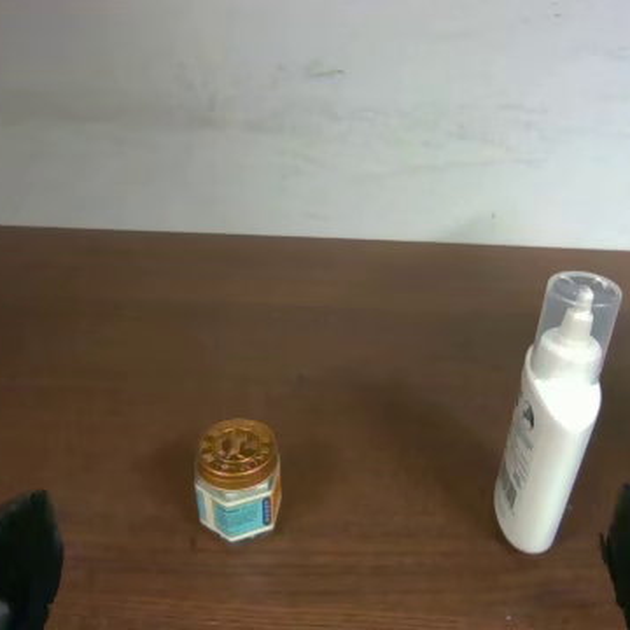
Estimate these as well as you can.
the small gold-lidded jar horizontal offset from tool tip (centimeters): left: 4.7
required lateral move for the white bottle: right
fingertips to the white bottle along approach axis (centimeters): 13.0
the small gold-lidded jar forward separation from the jaw tips along the approach axis (centimeters): 13.3
